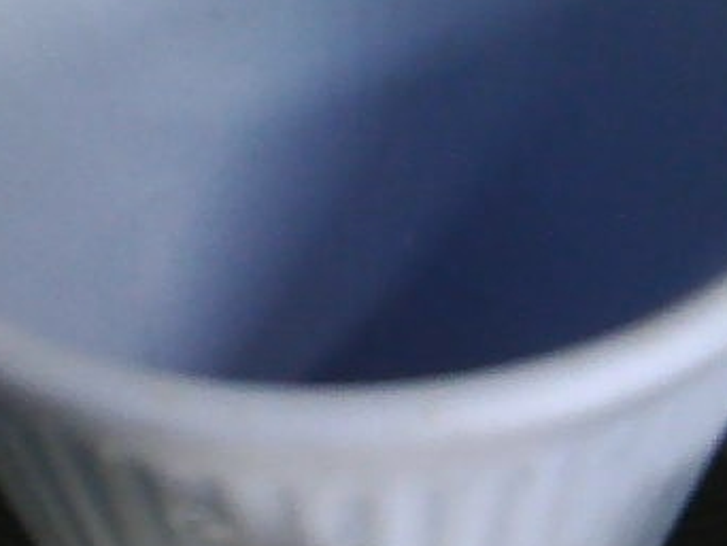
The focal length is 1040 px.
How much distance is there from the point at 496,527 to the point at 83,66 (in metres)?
0.063

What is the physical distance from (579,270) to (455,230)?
18 mm

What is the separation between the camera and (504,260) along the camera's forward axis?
0.421 feet

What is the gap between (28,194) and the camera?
0.100m

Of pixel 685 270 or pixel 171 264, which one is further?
pixel 171 264

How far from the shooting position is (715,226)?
93 mm

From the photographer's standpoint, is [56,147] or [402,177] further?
[402,177]

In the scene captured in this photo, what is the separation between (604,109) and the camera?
108 millimetres

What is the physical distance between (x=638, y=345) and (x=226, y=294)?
7.9 cm

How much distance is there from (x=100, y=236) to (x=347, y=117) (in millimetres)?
33

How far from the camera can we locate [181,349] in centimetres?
13.0

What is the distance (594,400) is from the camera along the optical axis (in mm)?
58

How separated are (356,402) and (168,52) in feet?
0.214

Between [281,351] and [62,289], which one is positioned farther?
[281,351]

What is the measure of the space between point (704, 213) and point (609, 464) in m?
0.037

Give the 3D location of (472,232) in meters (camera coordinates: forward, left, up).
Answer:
(0.129, -0.014, 0.005)

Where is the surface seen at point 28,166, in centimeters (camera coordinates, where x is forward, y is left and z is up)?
(9.9, 3.2, 1.0)

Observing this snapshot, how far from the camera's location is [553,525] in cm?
6.9

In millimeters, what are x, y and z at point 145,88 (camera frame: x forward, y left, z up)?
(111, 23, 20)

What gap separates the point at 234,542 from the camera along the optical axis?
65mm

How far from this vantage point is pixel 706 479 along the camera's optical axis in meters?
0.098
